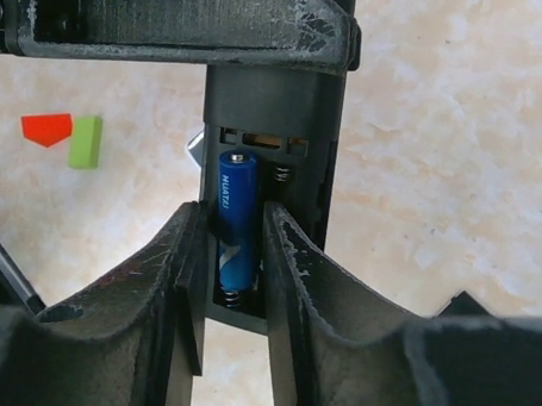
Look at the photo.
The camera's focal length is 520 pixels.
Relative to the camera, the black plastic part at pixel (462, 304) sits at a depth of 13.9 inches.
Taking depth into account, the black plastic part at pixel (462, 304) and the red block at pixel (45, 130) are 15.8 inches apart.
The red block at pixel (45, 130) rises 1.3 inches from the table.
